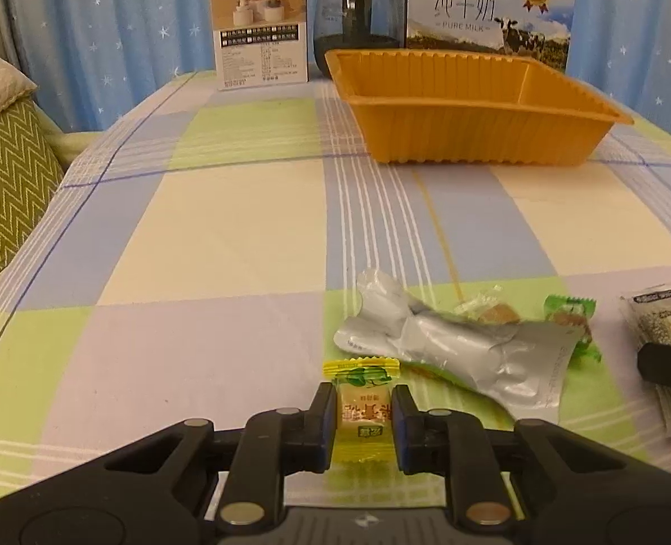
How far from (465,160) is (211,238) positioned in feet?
0.731

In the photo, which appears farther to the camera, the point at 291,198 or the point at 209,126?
the point at 209,126

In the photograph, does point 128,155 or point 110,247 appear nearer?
point 110,247

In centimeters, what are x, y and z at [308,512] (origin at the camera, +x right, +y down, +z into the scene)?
(-0.5, 3.8, 5.9)

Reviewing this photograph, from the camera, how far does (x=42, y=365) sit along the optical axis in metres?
0.199

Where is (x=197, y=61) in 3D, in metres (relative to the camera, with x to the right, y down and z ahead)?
(-0.353, -0.532, 0.922)

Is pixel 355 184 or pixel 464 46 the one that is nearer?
pixel 355 184

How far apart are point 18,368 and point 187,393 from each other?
12.1cm

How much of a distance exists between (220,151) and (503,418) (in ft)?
1.122

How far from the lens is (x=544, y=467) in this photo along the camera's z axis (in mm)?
68

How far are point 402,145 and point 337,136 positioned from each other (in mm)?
96

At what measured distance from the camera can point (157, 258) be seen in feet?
0.883

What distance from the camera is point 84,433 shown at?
0.168m

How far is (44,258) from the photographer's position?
0.277 metres

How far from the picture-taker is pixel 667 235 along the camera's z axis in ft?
0.903

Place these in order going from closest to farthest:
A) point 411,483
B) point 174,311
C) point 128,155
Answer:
point 411,483 → point 174,311 → point 128,155

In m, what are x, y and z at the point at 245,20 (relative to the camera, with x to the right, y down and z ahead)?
(-0.132, -0.353, 0.503)

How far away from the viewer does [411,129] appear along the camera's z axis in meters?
0.317

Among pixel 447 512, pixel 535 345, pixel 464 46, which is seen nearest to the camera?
pixel 447 512

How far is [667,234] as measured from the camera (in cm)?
27.7

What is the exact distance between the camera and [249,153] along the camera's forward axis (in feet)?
1.257

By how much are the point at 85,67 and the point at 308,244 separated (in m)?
1.166

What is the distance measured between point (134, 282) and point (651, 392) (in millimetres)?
313
